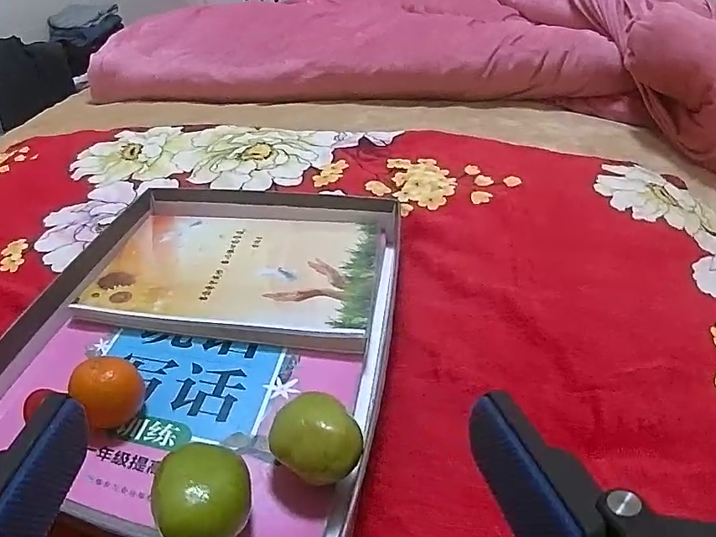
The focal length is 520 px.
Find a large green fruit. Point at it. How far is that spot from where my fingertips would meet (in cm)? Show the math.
Where the fingertips would meet: pixel (287, 394), depth ≈ 12.9 cm
Large green fruit: pixel (313, 436), depth ≈ 20.7 cm
Forward = object depth - fingertip depth = 20.7 - 12.9 = 7.8 cm
Right of the fingertips ≈ 1.2 cm
Down from the fingertips ≈ 4.1 cm
Total distance = √(forward² + right² + down²) = √(7.8² + 1.2² + 4.1²) = 8.9 cm
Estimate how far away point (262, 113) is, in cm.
72.0
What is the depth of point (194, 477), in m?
0.19
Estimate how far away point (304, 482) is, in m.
0.23
